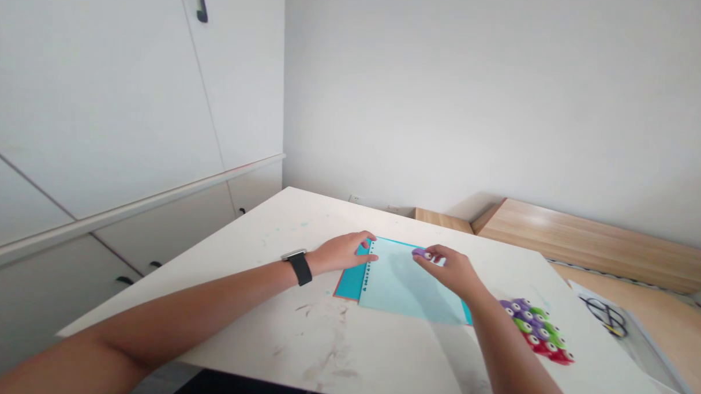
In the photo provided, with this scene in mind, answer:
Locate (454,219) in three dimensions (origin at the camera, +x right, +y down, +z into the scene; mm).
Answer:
(735, 214, 1177)

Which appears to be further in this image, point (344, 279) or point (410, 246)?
point (410, 246)

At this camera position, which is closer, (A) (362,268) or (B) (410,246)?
(A) (362,268)

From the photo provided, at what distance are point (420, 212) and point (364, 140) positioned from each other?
2.321 ft

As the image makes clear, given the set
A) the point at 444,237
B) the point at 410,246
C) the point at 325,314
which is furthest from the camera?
the point at 444,237

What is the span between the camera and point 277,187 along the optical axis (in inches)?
45.99

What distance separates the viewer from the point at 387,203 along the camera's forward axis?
1.24 metres

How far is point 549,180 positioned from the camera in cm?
84.2

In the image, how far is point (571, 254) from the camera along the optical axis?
3.254 feet

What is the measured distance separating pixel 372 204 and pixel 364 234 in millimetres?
860

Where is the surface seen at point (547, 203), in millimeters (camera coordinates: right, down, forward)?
(1133, 51, 869)

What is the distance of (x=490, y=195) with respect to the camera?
966 mm

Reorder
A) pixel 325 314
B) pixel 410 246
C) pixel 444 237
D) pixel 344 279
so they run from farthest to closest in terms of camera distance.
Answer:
pixel 444 237, pixel 410 246, pixel 344 279, pixel 325 314

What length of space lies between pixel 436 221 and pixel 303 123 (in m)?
1.13

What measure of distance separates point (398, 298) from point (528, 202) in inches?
43.18

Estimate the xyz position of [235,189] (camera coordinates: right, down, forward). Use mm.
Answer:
(-493, -43, 876)

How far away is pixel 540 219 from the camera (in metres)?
0.92

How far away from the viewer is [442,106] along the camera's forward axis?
0.94m

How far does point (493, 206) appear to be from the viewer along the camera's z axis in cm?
100.5

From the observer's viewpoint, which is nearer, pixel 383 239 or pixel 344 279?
pixel 344 279

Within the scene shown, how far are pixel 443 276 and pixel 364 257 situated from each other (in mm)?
161

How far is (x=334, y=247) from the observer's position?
1.182 feet

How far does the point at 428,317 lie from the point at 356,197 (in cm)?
96.8
